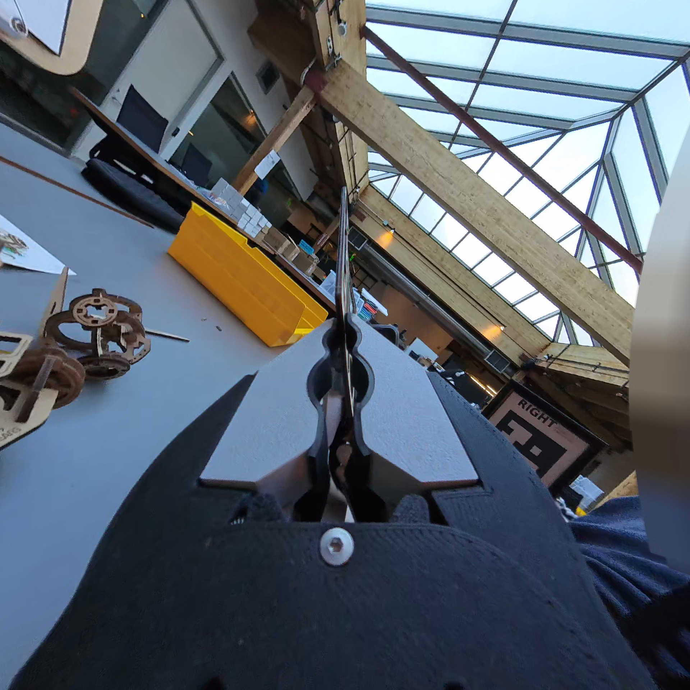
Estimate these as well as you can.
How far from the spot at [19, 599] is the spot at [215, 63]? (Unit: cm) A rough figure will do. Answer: Around 627 cm.
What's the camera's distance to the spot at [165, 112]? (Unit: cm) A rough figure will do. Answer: About 424 cm.
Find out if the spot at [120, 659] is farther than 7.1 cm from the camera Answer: No
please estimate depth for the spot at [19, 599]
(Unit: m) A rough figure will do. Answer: Estimated at 0.10 m.
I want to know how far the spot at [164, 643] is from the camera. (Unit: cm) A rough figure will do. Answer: Depth: 4 cm.
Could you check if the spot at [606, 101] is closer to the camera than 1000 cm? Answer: Yes
